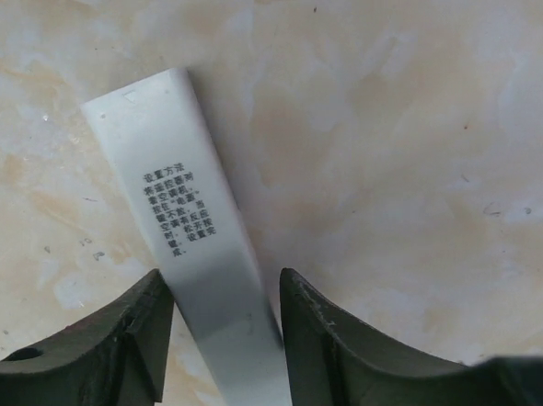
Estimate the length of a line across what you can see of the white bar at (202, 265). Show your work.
Physical span ≈ 2.9 cm
Edge pixels: (166, 281), (250, 245)
Span in pixels = √((250 − 166)² + (281 − 245)²) = 91 px
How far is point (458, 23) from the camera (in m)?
0.124
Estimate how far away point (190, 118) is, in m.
0.109
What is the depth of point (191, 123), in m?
0.109
